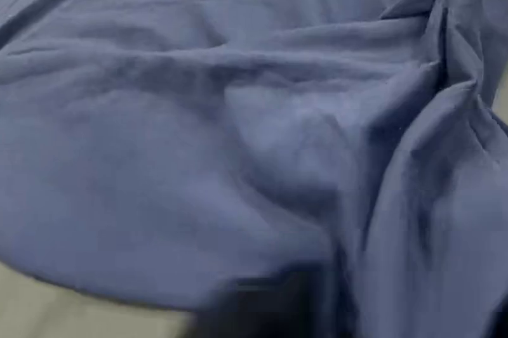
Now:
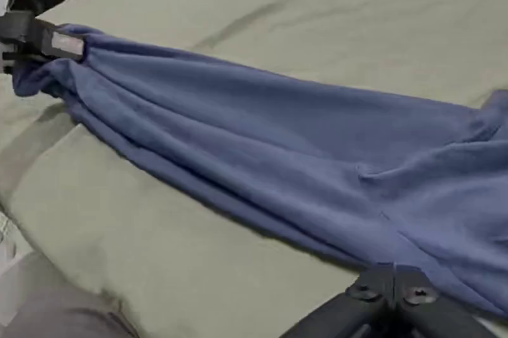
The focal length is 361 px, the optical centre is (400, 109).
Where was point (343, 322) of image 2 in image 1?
on the gripper
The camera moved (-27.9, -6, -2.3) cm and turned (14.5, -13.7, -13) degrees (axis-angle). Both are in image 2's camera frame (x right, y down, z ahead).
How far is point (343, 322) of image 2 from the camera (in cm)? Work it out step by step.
In image 1: it moves with the camera, so can't triangulate
Depth by eye ≈ 7.5 cm
